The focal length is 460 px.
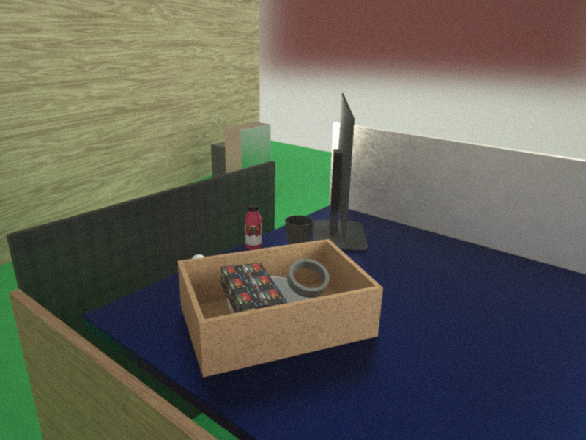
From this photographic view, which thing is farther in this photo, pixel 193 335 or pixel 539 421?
pixel 193 335

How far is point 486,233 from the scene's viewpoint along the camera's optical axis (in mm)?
1441

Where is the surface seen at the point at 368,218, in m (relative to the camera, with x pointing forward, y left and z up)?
(1.653, -0.269, 0.004)

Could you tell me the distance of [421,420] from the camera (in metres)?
0.786

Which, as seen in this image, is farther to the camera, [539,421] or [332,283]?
[332,283]

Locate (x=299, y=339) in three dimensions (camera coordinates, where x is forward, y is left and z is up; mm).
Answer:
(925, -12, -240)

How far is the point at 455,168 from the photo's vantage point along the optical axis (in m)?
1.445

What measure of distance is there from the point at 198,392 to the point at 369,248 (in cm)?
74.5

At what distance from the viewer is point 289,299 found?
1086 mm

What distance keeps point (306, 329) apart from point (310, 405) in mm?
155

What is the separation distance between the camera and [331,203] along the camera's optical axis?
1.438m

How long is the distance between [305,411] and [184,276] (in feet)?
1.235

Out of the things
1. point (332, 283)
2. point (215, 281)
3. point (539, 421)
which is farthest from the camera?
point (332, 283)

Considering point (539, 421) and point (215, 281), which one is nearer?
point (539, 421)

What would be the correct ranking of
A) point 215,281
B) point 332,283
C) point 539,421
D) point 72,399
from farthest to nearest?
point 332,283 > point 215,281 > point 72,399 > point 539,421

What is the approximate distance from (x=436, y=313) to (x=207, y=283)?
546mm

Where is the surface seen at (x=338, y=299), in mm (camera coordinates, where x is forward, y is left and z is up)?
(926, -92, -159)

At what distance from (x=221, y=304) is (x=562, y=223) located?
96.5 centimetres

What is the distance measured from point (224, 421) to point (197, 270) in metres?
0.374

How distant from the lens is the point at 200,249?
5.658ft

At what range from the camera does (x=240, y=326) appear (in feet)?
2.827

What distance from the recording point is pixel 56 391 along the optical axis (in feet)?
2.974

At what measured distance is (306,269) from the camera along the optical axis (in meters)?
1.178
